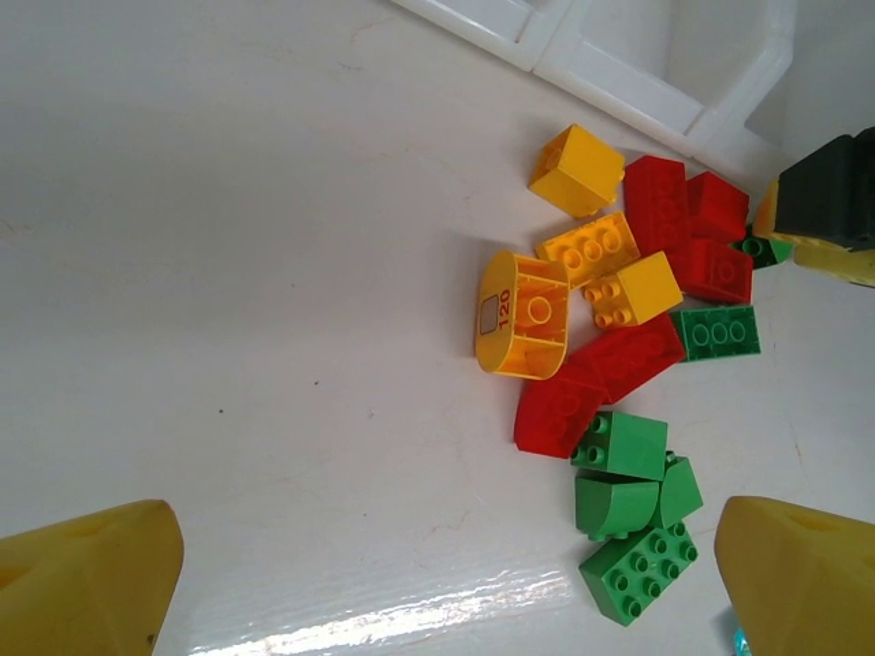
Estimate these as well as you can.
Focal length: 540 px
> Operator here: in the gripper camera, should I jog up or down to aim at the small green plastic brick at 626,574?
down
> What is the forward (approach-axis) distance from the jaw tips to the small green plastic brick at 626,574?
5.2 inches
> In gripper-forward terms, how far away is the red lego at 557,406 from the tips?
6.5 inches
> How far across, left or right, is the red lego at 557,406 from the jaws?
2.3 inches to the right
> The small green plastic brick at 626,574 sits on which side of the fingers, left or right?
right
